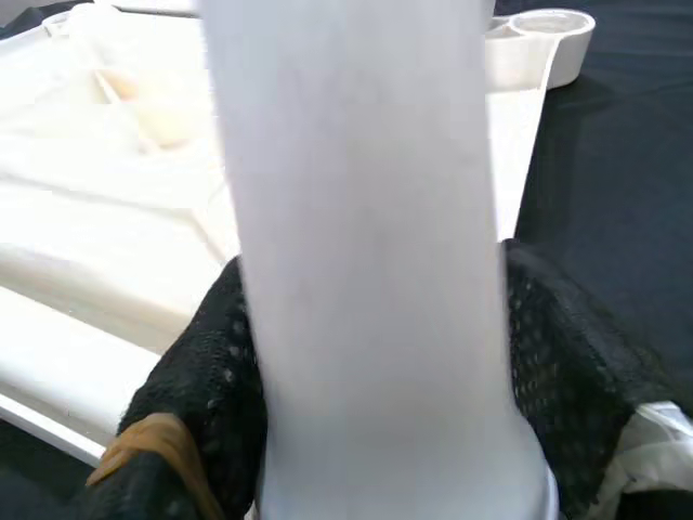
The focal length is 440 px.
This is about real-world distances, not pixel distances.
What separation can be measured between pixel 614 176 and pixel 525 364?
233 mm

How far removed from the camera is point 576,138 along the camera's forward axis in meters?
0.284

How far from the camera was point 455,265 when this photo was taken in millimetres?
60

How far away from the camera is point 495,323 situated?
2.62 inches

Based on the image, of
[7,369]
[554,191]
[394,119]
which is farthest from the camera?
[554,191]

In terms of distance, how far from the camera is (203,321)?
0.061 meters

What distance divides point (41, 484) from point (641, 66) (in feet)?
1.495

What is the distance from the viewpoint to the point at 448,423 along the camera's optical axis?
60 millimetres

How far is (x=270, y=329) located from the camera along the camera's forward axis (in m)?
0.062

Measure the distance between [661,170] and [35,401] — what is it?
1.048ft

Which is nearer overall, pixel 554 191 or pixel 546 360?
pixel 546 360

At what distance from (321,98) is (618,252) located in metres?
0.202

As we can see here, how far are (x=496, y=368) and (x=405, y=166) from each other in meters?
0.034

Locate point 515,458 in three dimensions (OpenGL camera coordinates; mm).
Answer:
(25, -30, -64)

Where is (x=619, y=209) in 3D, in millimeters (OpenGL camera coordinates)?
(142, 22, -229)

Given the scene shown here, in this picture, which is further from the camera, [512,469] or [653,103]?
[653,103]

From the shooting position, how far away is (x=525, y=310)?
2.58 inches

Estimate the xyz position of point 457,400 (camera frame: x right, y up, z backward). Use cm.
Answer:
(1.5, -2.1, -6.1)

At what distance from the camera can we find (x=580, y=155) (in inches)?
10.63

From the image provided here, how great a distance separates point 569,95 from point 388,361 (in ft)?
1.106

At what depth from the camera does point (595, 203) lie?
235 mm

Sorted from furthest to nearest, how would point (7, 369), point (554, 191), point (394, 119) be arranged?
1. point (554, 191)
2. point (7, 369)
3. point (394, 119)
